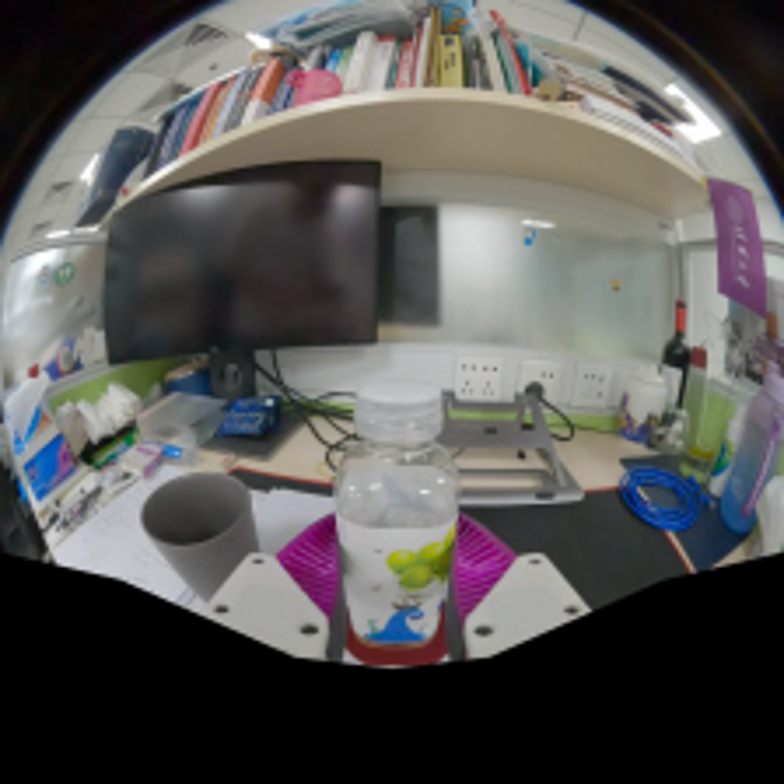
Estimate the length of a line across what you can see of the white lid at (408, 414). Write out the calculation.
Real size ~ 3.1 cm
Opposite edges: (355, 414), (442, 414)
Size in the image = 442 - 355 = 87 px
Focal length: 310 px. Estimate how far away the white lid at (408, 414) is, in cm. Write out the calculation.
Distance = focal length * real size / size in the image = 310 * 3.1 / 87 = 11.0 cm
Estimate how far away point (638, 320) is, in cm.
46.2
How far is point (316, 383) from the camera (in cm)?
57.9
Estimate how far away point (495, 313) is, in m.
0.515
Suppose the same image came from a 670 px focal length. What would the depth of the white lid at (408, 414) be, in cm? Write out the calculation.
Distance = focal length * real size / size in the image = 670 * 3.1 / 87 = 23.9 cm
